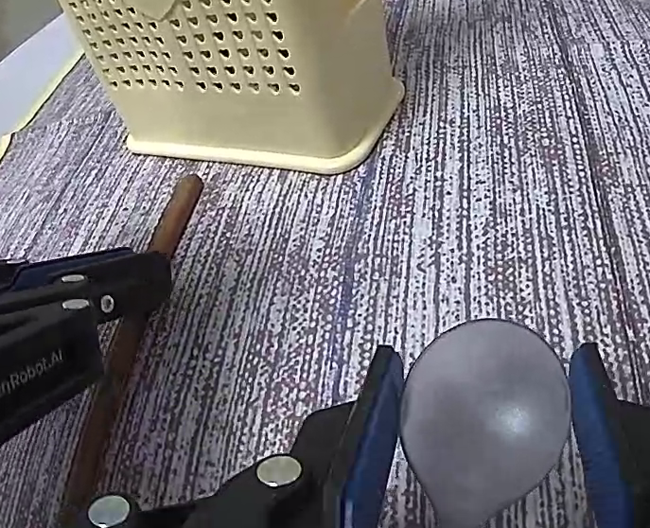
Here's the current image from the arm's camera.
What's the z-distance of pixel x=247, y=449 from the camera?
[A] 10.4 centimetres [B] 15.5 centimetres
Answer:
B
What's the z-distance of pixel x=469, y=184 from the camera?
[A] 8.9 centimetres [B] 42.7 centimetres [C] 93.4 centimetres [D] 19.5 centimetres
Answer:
D
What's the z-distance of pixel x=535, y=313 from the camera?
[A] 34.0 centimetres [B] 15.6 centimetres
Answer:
B
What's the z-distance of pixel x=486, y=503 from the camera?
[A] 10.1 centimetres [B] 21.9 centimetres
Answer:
A
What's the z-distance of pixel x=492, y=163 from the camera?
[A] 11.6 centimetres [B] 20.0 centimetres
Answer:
B
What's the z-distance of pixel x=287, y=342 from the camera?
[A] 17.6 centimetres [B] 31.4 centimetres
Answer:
A
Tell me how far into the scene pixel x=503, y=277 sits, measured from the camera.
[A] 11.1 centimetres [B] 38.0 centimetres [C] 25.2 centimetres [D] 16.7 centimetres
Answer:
D
